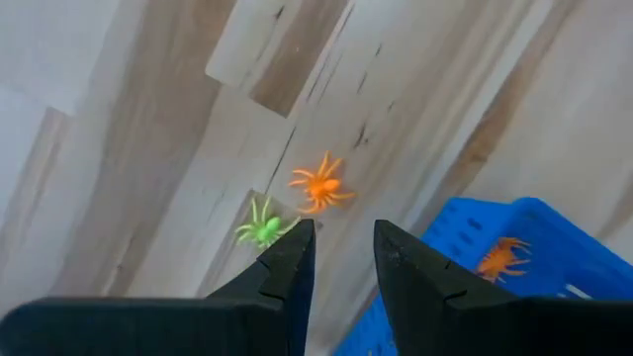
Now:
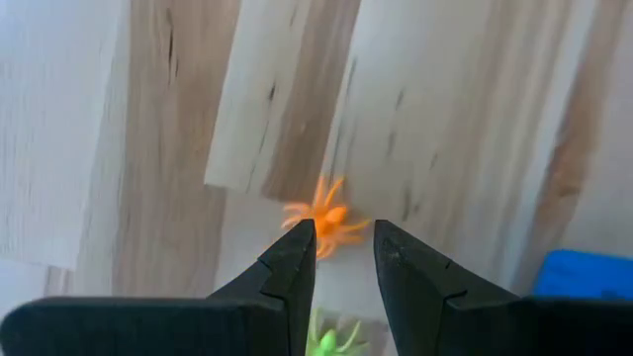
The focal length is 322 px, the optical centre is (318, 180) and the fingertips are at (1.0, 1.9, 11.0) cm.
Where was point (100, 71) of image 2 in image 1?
out of view
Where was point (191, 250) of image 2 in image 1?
[180, 126]
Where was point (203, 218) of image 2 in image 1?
[196, 101]
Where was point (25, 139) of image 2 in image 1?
out of view
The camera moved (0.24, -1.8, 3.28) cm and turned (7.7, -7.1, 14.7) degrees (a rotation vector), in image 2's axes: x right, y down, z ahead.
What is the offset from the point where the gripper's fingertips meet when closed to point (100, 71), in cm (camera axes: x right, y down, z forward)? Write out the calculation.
Same point in image 1: out of view, so can't triangulate
Depth by eye ≈ 12.0 cm
Right of the camera ≈ -8.3 cm
Down from the camera ≈ -4.1 cm
From the fingertips = (right, down, depth) - fingertips = (-8.3, -4.1, 12.0) - (1.0, 1.9, 11.0) = (-9.3, -6.0, 1.0) cm
Would closing now pinch that exact spot? no
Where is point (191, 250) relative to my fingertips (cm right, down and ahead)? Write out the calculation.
Same point in image 1: (180, 126)
Lens distortion: small
With the camera's turn undone = (180, 126) rotated by (-7.7, 7.1, -14.7) degrees = (222, 201)
Parallax in y = 201 - 250 = -49 px
Pixels from centre = 201 - 180 = 21 px
Depth = (focal length * move down - pixels from centre * move ahead) / parallax = (322 * (-1.8) - 21 * 3.28) / (-49) = (-579.6 - 68.88) / (-49) = -648.48 / (-49) = 13.2 cm
Right of the camera = (x - centre x) * depth / focal length = (191 - 318) * 13.2 / 322 = -5.2 cm
Down from the camera = (y - centre y) * depth / focal length = (250 - 180) * 13.2 / 322 = 2.9 cm
From the fingertips = (right, down, depth) - fingertips = (-5.2, 2.9, 13.2) - (1.0, 1.9, 11.0) = (-6.2, 1.0, 2.2) cm
Would closing now pinch that exact spot? no
